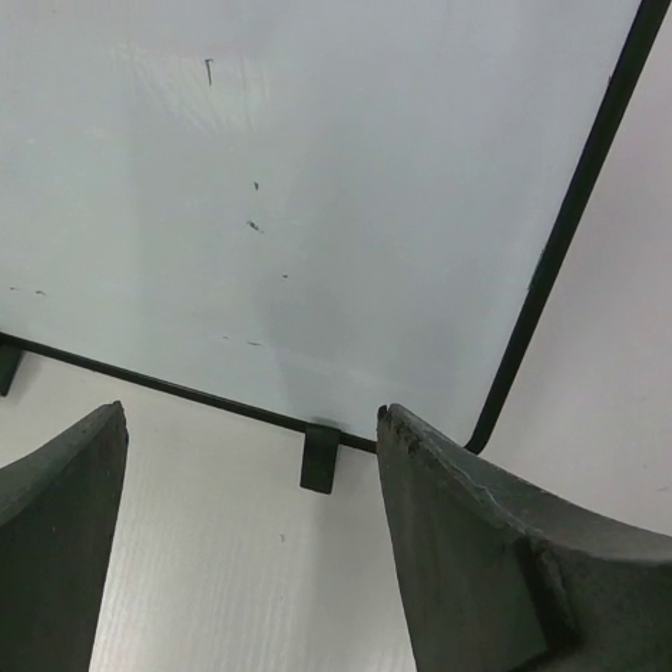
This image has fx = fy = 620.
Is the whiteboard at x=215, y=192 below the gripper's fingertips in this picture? No
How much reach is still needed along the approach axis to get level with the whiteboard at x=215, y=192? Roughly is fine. 8 cm
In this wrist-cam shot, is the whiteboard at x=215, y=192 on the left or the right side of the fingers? Left
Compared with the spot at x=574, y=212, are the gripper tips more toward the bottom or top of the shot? Bottom
